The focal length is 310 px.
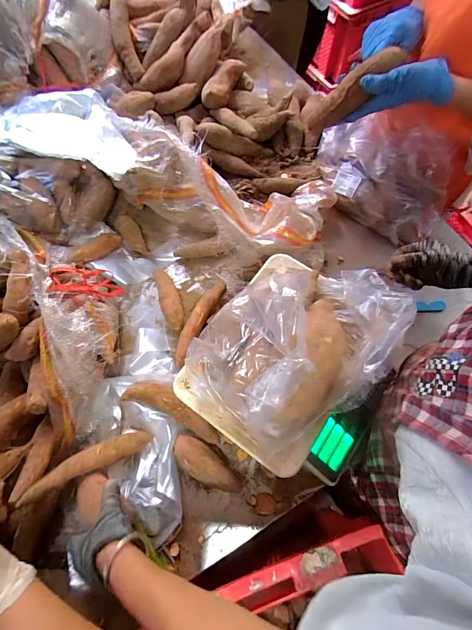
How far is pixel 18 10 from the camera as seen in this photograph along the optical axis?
0.578 metres

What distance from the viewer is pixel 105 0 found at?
73.5 cm

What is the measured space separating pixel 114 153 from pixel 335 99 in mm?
403

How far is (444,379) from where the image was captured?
263 millimetres

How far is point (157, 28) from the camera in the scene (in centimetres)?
76.2

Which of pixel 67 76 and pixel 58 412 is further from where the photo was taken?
pixel 67 76

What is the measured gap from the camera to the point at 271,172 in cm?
75.1

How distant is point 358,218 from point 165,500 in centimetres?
65.1

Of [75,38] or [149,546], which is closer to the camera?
[149,546]

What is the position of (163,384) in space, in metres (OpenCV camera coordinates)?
(-0.125, 0.119, 0.538)

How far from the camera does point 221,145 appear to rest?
71.6cm

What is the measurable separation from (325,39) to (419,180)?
1.448m

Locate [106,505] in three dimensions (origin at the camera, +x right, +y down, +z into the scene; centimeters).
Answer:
(-16.5, 24.2, 39.7)

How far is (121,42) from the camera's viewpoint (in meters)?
0.729

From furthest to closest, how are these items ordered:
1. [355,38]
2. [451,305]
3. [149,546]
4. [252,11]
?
1. [355,38]
2. [252,11]
3. [451,305]
4. [149,546]

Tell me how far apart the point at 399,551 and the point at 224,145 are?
2.641 ft

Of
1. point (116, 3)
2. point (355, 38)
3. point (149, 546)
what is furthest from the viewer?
point (355, 38)

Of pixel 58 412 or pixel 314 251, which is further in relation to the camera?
pixel 314 251

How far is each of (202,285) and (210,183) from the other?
196 millimetres

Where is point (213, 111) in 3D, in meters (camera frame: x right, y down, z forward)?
(-0.054, -0.490, 0.752)

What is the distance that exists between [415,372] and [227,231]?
1.247 feet

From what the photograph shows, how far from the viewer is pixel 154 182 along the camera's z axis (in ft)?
2.057

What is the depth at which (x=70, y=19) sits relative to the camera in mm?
647
